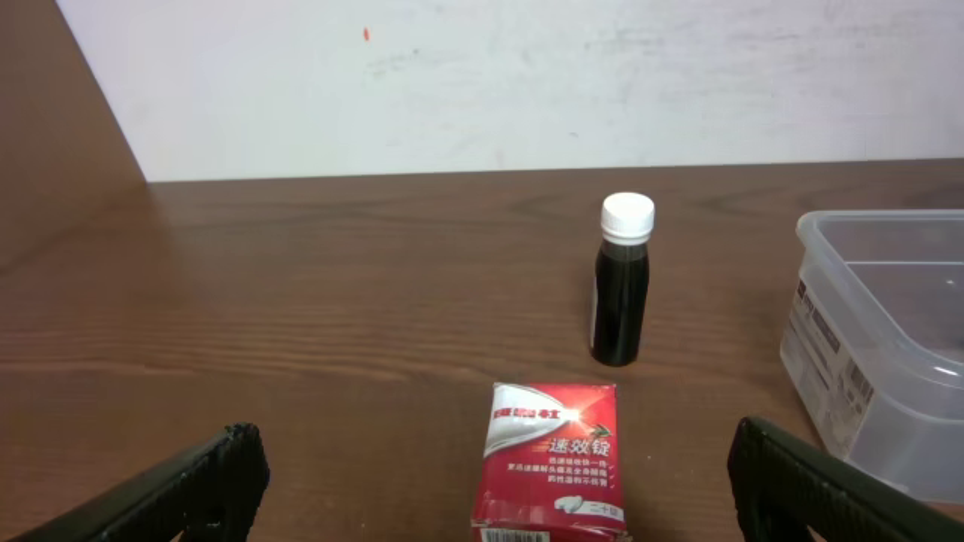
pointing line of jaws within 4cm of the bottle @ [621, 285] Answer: Nope
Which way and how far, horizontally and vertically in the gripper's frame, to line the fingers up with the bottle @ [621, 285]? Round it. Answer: Right: 8cm; down: 7cm
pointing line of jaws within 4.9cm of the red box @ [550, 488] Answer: Nope
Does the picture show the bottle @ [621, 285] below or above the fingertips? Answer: Above
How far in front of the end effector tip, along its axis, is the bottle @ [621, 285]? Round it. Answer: About 19cm
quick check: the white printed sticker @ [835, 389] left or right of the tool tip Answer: Right
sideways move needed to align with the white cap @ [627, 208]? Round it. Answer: Right: 8cm
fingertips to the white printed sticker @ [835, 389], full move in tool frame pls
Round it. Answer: Right: 19cm; down: 10cm; forward: 14cm
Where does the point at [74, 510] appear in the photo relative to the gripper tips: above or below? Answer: Below
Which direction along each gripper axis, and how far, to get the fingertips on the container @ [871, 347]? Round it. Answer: Right: 18cm; down: 6cm; forward: 12cm
